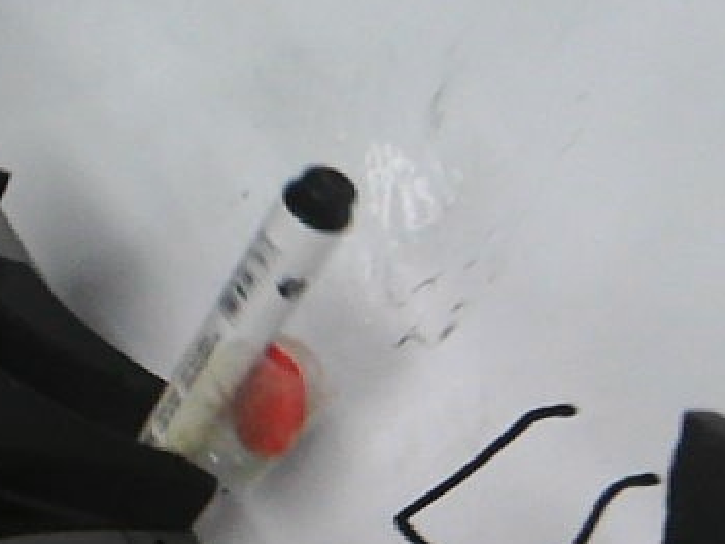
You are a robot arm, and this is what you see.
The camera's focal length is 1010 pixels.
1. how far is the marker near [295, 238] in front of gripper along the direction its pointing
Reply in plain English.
Looks like 95 millimetres.
